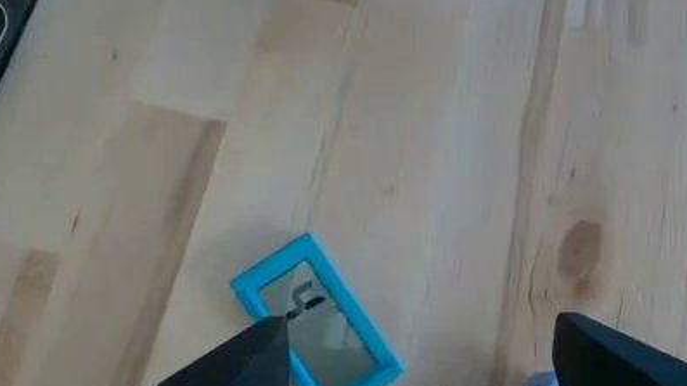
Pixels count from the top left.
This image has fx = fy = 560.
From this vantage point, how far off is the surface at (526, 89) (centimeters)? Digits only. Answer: 25.0
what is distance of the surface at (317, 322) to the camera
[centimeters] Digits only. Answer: 20.2
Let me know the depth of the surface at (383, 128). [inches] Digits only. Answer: 9.5
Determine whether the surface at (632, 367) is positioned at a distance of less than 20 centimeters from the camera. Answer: Yes.
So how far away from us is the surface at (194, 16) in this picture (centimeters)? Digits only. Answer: 25.7
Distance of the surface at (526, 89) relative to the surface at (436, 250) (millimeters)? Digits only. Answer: 86
